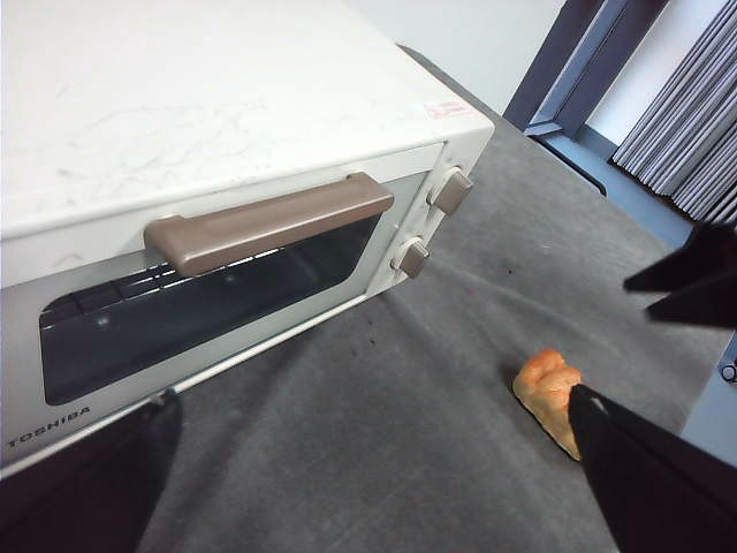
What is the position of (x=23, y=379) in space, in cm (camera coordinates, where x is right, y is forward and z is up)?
(-16.1, 24.0, -4.7)

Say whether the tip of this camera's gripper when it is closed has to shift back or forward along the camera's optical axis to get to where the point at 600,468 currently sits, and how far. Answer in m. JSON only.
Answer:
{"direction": "back", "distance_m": 0.019}

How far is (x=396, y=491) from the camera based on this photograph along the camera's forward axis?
38.5 cm

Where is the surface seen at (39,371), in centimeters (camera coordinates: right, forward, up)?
(-15.7, 24.4, -4.4)

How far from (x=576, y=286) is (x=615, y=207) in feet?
0.971

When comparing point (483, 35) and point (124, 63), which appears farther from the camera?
point (483, 35)

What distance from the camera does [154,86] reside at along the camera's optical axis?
0.860 ft

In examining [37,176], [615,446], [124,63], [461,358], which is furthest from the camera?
[461,358]

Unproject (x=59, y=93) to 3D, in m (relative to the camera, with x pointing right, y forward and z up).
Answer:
(-0.140, 0.231, 0.081)

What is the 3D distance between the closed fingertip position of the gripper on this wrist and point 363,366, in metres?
0.335

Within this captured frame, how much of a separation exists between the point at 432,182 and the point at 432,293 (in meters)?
0.195

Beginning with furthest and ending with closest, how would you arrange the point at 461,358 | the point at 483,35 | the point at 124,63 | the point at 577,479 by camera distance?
1. the point at 483,35
2. the point at 461,358
3. the point at 577,479
4. the point at 124,63

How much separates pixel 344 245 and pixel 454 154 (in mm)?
104

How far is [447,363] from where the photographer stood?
0.496 m

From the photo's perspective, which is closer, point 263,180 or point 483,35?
point 263,180

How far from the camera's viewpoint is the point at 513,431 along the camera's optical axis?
0.468 m

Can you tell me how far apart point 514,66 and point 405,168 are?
52.84 inches

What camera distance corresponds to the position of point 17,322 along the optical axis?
211 millimetres

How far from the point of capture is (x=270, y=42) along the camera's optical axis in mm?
347

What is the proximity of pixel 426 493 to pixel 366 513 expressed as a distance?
5.2 centimetres

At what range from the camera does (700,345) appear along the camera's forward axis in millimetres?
683

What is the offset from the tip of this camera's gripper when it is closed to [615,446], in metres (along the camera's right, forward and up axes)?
(0.043, -0.026, -0.002)

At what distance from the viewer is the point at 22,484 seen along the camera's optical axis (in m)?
0.080

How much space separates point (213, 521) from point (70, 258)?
199 millimetres

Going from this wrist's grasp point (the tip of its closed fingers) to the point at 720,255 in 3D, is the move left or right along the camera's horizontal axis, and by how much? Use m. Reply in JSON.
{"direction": "right", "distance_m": 0.172}

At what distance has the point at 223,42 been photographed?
0.323 meters

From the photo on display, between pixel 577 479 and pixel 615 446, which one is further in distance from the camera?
pixel 577 479
